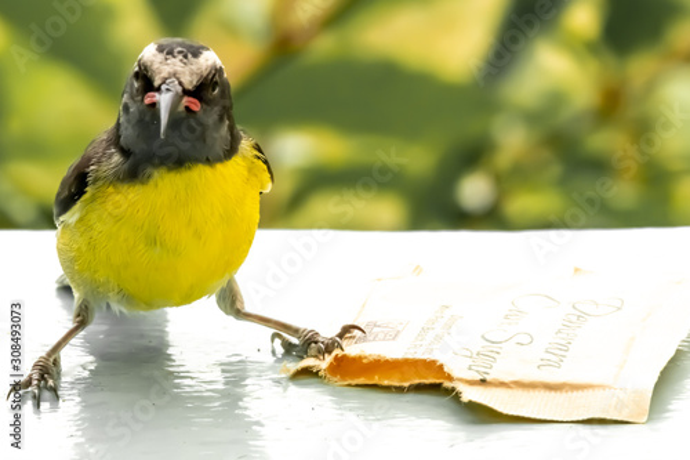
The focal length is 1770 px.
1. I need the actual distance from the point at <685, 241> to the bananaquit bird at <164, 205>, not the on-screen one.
156 millimetres
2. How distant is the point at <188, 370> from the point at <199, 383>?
8 millimetres
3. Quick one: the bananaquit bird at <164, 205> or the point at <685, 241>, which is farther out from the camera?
The point at <685, 241>
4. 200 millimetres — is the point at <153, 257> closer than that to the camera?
No
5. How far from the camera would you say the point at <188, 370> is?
351 millimetres
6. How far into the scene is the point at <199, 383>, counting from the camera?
344 millimetres
